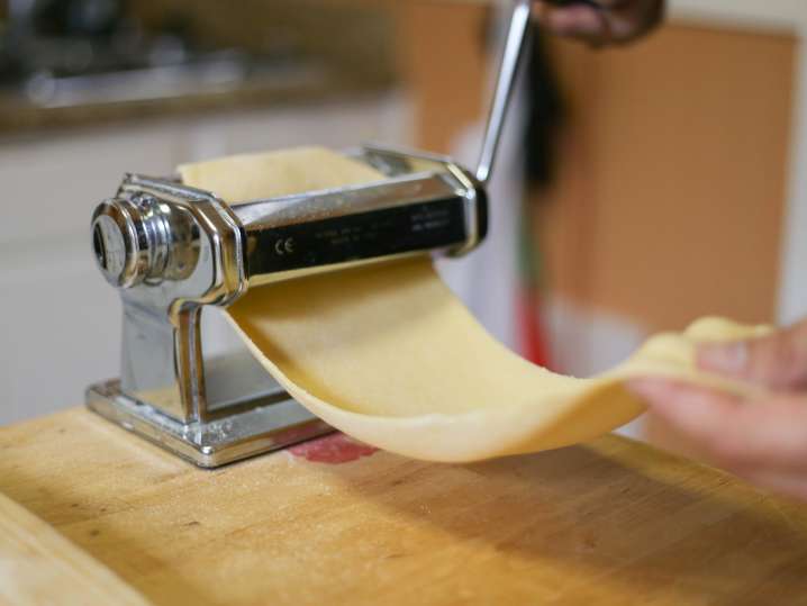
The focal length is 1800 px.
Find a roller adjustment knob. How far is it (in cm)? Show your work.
Location: (129, 241)
Opposite edges: (123, 198), (135, 285)
Size in the image = sqrt((135 - 123)**2 + (285 - 198)**2) = 88 px
Actual size ~ 4.2 cm
Depth = focal length * actual size / size in the image = 1800 * 4.2 / 88 = 85.9 cm
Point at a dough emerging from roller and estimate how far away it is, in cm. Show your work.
Location: (423, 346)
Opposite edges: (180, 171), (746, 387)
Size in the image = sqrt((746 - 180)**2 + (387 - 171)**2) = 606 px
Actual size ~ 30.2 cm
Depth = focal length * actual size / size in the image = 1800 * 30.2 / 606 = 89.7 cm
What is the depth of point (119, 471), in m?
0.871
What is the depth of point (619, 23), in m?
1.075
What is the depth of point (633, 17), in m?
1.074
